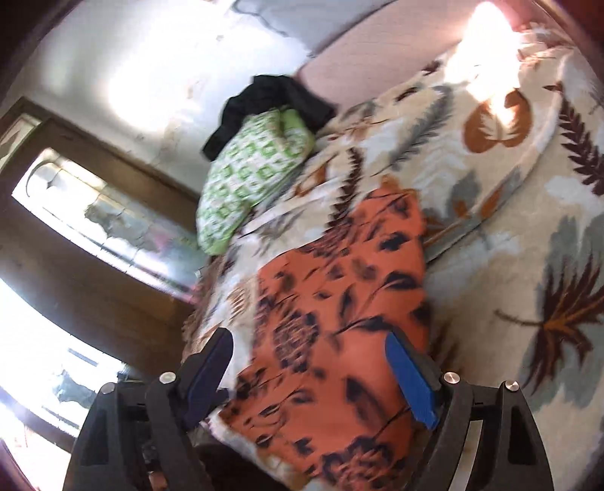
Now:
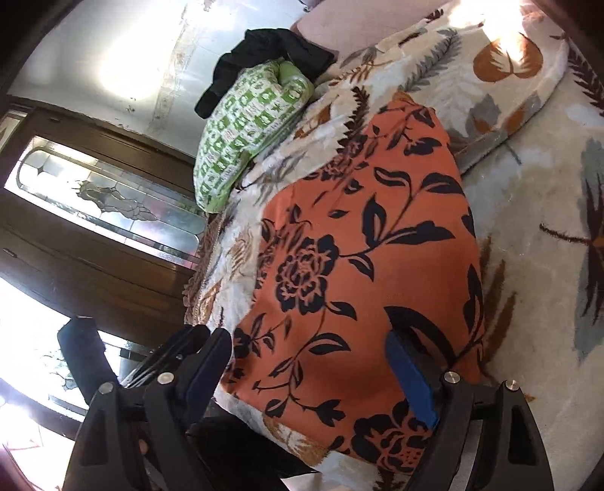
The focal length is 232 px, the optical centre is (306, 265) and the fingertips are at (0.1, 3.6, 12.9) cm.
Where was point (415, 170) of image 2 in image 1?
[381, 267]
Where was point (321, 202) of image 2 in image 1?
[311, 278]
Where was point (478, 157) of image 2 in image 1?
[449, 244]
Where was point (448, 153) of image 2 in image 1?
[416, 246]
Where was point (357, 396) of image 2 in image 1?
[324, 436]
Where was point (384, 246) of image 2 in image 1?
[351, 329]
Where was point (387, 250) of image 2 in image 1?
[353, 333]
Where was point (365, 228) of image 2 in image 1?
[341, 312]
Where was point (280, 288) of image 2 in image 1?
[277, 350]
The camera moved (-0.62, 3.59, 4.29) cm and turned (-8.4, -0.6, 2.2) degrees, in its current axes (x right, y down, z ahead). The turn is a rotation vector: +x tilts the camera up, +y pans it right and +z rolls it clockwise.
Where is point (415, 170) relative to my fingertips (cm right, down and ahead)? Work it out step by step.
Same point in image 1: (381, 267)
Lens distortion: too large to triangulate
Depth by eye ≈ 12.9 cm
Right of the camera ≈ 7.0 cm
Down from the camera ≈ -6.1 cm
Offset = (right, down, depth) − fingertips = (7.0, -6.1, 12.9) − (0.1, 3.6, 12.9) = (6.9, -9.7, 0.0) cm
Would the fingertips close on that exact spot? no
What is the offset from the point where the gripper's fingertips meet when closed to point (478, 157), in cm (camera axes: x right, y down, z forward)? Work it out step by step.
Same point in image 1: (449, 244)
Lens distortion: too large to triangulate
Depth by eye ≈ 13.4 cm
Right of the camera ≈ 14.0 cm
Down from the camera ≈ -8.7 cm
Offset = (right, down, depth) − fingertips = (14.0, -8.7, 13.4) − (0.1, 3.6, 12.9) = (13.9, -12.3, 0.5) cm
Would the fingertips close on that exact spot? no
